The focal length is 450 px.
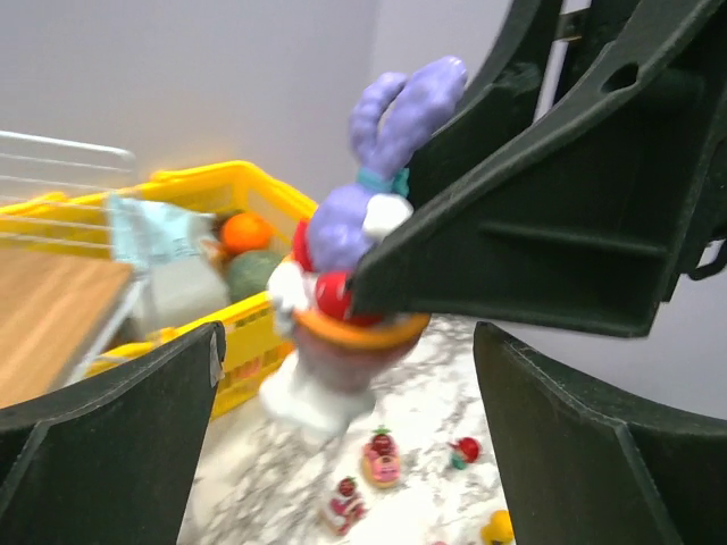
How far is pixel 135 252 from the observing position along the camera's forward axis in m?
0.60

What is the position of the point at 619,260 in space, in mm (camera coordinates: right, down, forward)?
(68, -5, 118)

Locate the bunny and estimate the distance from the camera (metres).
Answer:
[369, 221], 0.114 metres

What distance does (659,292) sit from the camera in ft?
0.37

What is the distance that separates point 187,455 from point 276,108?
2.485 ft

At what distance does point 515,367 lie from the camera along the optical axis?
0.11m

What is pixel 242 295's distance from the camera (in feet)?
2.12

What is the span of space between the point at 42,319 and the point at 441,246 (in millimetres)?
206

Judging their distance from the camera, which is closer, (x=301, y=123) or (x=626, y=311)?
(x=626, y=311)

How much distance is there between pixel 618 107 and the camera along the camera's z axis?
0.10 m

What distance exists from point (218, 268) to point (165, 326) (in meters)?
0.20

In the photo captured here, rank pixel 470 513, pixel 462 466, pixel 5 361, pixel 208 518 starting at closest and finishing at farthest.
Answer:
pixel 5 361, pixel 208 518, pixel 470 513, pixel 462 466

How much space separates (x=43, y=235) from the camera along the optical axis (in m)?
0.59

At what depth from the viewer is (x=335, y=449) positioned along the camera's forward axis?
64.0 centimetres

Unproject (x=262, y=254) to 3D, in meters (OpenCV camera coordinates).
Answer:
(-0.159, -0.035, 0.682)

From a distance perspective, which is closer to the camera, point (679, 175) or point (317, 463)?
point (679, 175)

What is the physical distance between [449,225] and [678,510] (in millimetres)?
72

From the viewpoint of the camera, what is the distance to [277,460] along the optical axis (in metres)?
0.61
